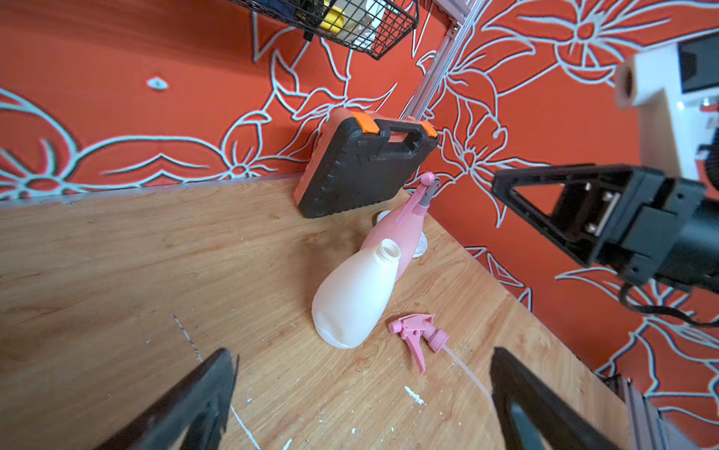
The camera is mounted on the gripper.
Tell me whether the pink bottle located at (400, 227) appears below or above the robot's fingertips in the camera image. above
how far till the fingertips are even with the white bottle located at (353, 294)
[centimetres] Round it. 15 centimetres
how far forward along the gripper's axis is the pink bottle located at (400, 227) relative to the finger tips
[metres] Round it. 0.25 metres
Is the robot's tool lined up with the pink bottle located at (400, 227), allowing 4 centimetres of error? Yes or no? no
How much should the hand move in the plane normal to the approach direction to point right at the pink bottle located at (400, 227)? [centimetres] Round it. right: 5 centimetres; down: 8 centimetres
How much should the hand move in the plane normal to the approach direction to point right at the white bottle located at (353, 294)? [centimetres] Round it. left: 1 centimetre; down: 10 centimetres
